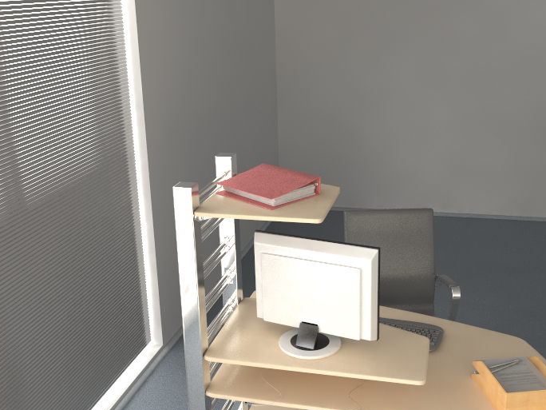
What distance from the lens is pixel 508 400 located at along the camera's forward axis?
253cm

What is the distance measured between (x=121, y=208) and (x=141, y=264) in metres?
0.45

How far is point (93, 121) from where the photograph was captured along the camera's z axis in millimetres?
3679

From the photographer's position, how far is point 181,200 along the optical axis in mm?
2561

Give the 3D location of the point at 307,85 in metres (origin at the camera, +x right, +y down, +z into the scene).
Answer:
(0.34, -1.17, 6.97)

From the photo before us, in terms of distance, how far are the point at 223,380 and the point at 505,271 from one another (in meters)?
3.47

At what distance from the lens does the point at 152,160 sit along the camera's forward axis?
4250 mm

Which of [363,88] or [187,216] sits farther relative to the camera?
[363,88]

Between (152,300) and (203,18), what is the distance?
2.00m

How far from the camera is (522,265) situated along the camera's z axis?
575 cm

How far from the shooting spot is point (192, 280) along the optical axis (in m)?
2.65

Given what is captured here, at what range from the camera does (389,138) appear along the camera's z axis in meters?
6.92

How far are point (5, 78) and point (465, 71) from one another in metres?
4.68

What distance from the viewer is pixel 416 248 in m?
3.86

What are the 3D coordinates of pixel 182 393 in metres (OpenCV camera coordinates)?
(-0.52, 1.09, 4.11)

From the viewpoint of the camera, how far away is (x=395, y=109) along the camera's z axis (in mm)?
6822

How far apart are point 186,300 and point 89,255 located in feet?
3.98

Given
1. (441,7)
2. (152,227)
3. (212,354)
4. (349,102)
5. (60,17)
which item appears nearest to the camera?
(212,354)

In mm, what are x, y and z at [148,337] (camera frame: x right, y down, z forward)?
(-790, 843, 4510)

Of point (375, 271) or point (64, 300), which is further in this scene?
point (64, 300)

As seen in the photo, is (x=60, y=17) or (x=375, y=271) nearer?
(x=375, y=271)

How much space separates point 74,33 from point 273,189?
1.49 metres

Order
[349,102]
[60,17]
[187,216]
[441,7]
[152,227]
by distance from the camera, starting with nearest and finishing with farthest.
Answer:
1. [187,216]
2. [60,17]
3. [152,227]
4. [441,7]
5. [349,102]
